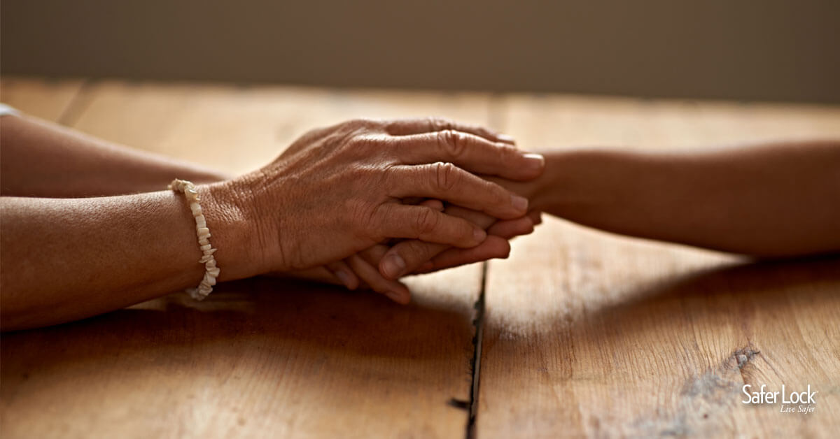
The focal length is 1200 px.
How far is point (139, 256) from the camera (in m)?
0.621
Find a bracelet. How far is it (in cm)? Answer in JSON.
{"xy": [201, 239], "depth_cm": 63.5}
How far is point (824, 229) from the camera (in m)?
0.728
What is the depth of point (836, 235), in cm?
73.1
